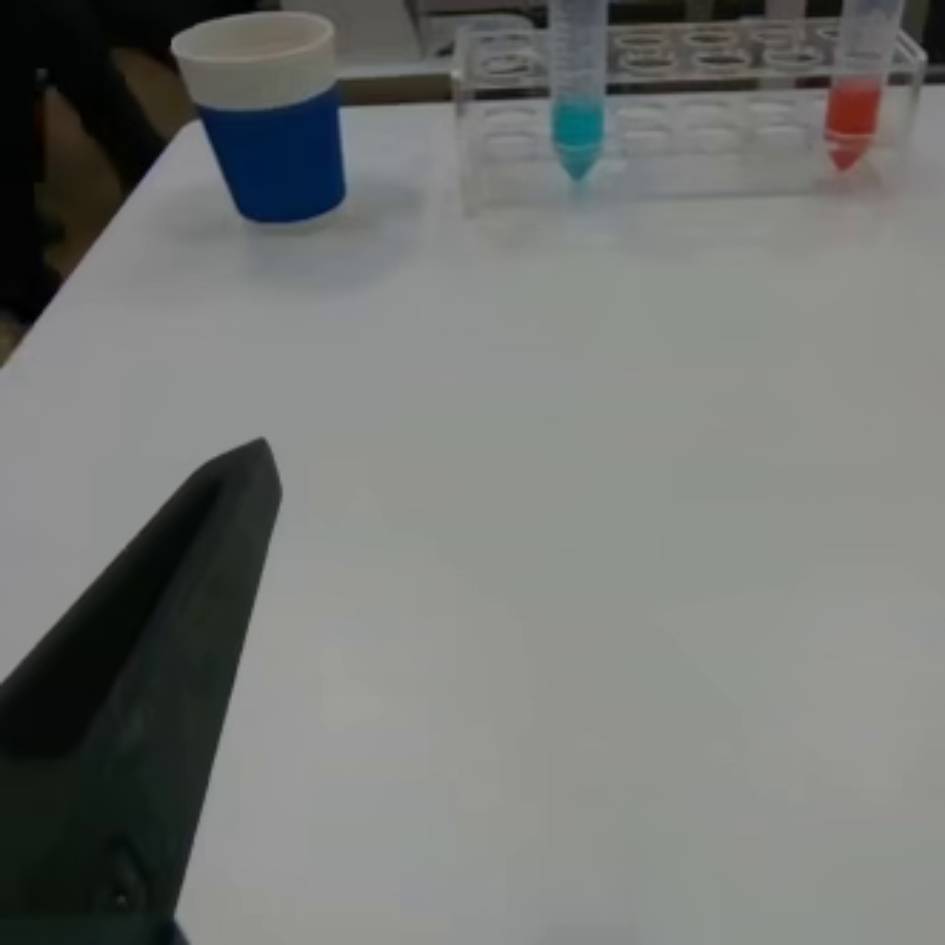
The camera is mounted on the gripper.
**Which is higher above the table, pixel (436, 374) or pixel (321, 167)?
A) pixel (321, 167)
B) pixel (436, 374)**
A

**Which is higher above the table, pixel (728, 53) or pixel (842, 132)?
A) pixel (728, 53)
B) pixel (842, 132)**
A

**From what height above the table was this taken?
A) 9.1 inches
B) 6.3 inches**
A

